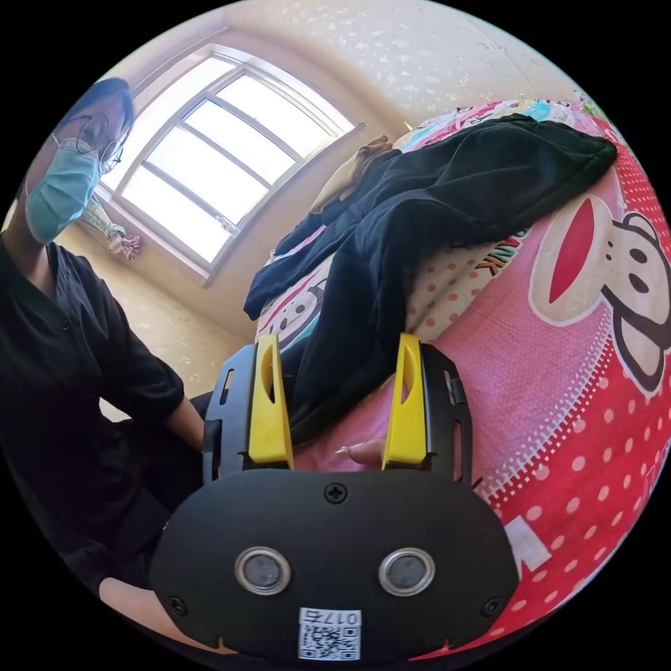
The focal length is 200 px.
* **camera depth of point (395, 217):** 5.7 in
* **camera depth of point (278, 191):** 50.6 in
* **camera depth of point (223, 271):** 56.7 in
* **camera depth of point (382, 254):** 5.8 in
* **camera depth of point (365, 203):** 14.0 in
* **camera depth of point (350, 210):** 16.5 in
